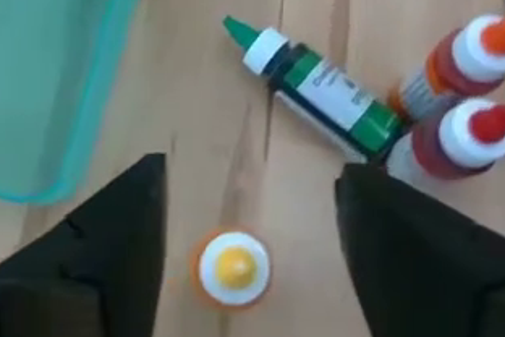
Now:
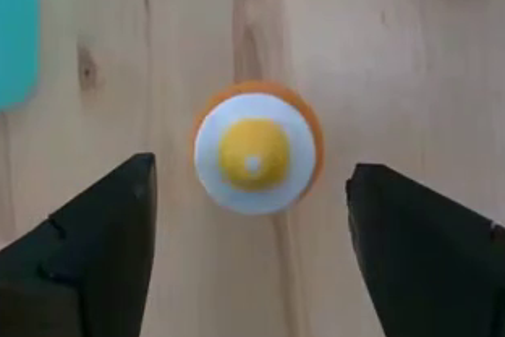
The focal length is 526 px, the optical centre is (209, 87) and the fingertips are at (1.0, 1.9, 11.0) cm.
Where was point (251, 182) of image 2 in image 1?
[234, 278]
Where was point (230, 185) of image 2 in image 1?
[220, 278]
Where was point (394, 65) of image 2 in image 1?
[327, 243]
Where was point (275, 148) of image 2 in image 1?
[250, 263]
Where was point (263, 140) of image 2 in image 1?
[243, 258]
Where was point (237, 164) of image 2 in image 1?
[227, 267]
